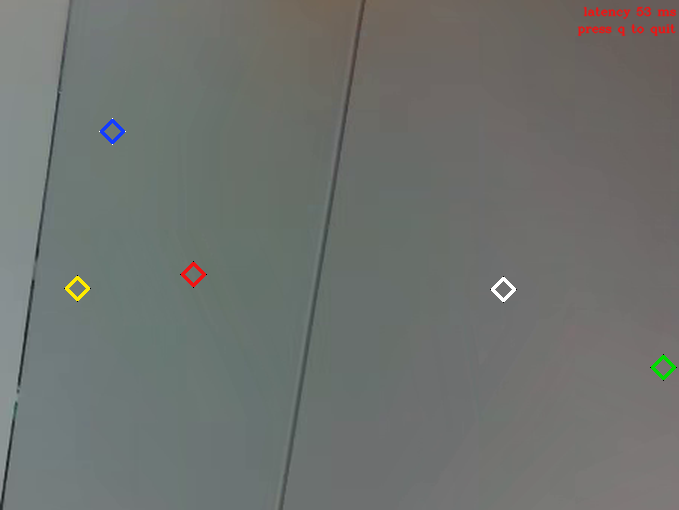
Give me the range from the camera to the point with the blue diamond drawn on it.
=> about 29 inches
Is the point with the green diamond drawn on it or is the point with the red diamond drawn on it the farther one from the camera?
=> the point with the red diamond drawn on it
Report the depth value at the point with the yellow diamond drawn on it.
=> about 30 inches
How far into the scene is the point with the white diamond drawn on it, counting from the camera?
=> about 17 inches
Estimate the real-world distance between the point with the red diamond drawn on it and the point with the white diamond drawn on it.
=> about 11 inches
